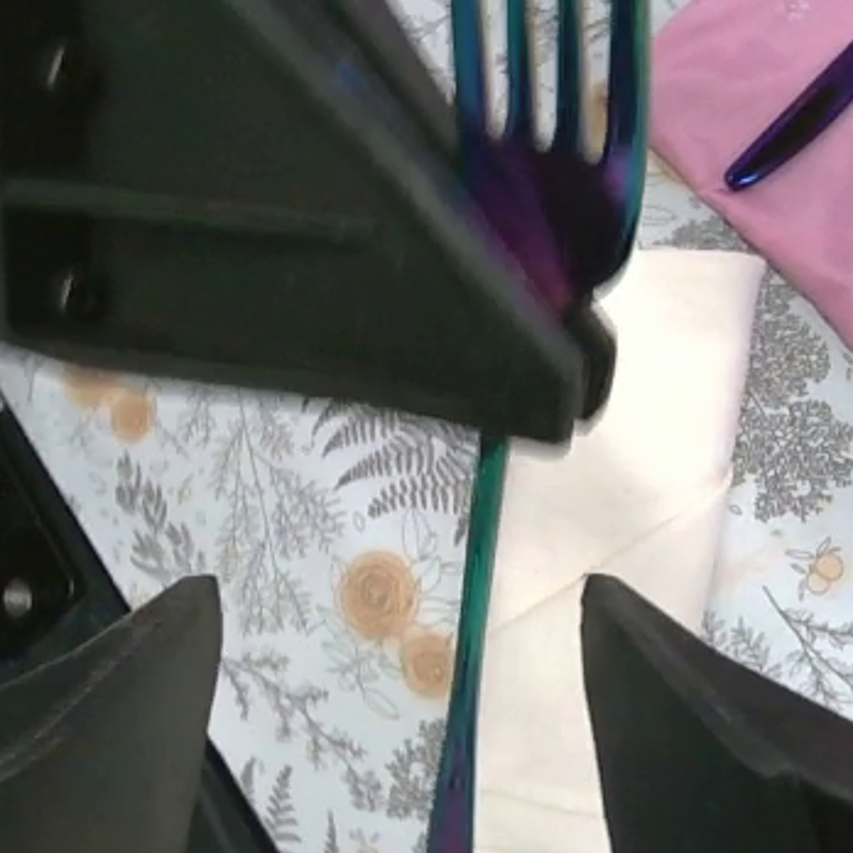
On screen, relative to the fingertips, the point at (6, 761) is lower.
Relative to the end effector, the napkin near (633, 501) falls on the right.
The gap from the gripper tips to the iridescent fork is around 6.3 centimetres.
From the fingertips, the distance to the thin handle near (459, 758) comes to 27.6 centimetres.
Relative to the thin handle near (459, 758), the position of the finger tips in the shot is higher.
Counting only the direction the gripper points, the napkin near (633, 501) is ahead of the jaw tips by 14.9 centimetres.
